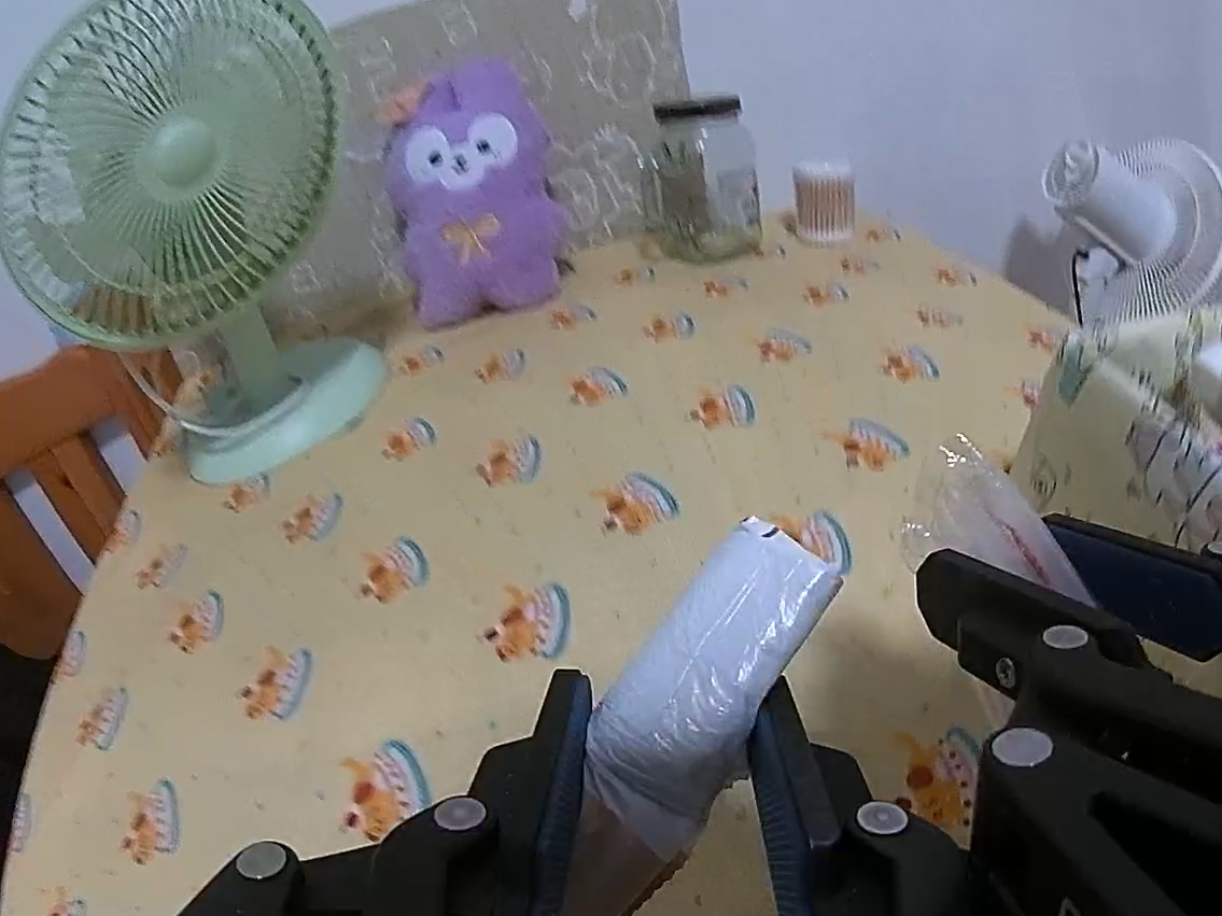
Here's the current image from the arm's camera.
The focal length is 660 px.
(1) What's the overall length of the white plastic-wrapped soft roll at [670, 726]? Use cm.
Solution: Roughly 5.7 centimeters
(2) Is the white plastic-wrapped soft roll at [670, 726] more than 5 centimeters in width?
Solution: No
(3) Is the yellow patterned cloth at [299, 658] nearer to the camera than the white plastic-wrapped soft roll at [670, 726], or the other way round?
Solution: The white plastic-wrapped soft roll
